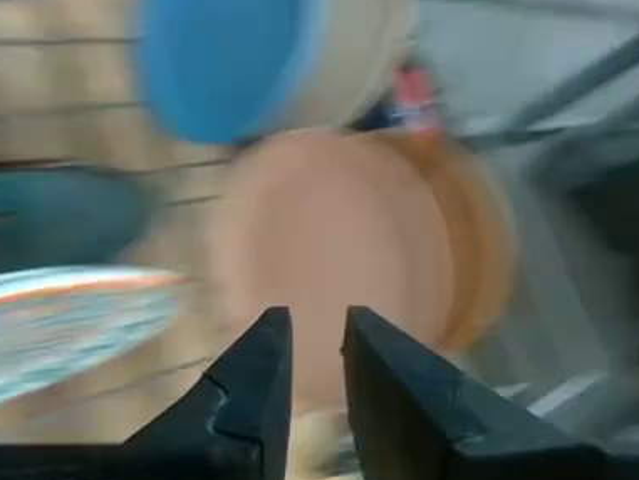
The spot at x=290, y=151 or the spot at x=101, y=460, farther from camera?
The spot at x=290, y=151 is more distant.
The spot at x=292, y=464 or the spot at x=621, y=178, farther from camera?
The spot at x=621, y=178 is more distant.
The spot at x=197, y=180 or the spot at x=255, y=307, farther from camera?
The spot at x=197, y=180 is more distant.
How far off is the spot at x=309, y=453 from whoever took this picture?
I'd estimate 468 millimeters.
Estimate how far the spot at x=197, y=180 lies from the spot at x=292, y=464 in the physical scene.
approx 265 millimeters
